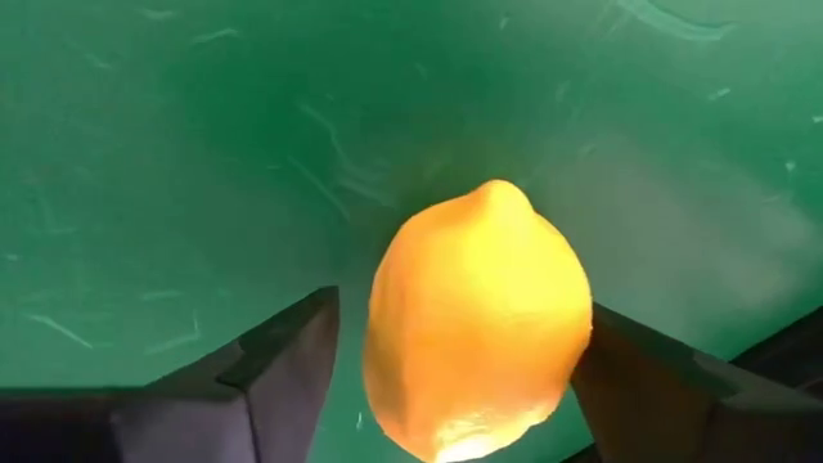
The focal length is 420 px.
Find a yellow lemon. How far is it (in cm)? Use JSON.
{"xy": [479, 333], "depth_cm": 7.7}
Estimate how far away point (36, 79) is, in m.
0.084
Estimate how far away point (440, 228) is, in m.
0.082
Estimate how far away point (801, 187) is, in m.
0.108
